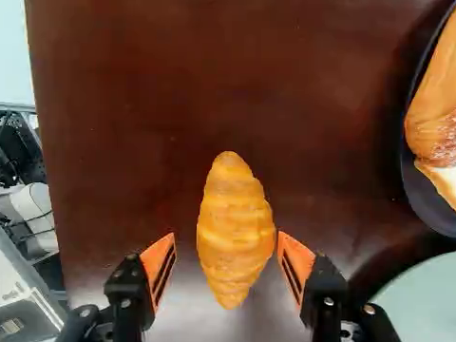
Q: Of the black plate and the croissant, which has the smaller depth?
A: The croissant.
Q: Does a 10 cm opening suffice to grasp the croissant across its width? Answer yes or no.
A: Yes.
